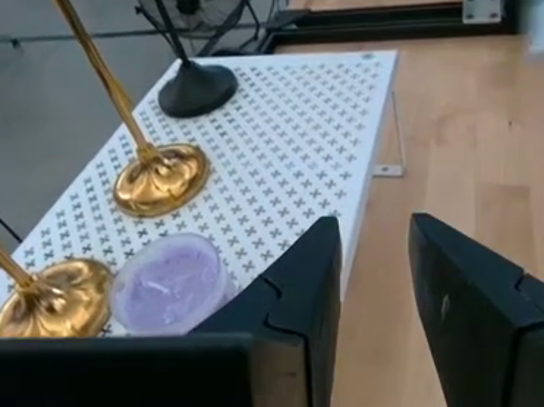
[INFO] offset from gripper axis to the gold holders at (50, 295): 6.1 inches left, then 4.0 inches down
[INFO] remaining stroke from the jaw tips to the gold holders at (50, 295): 4.3 inches
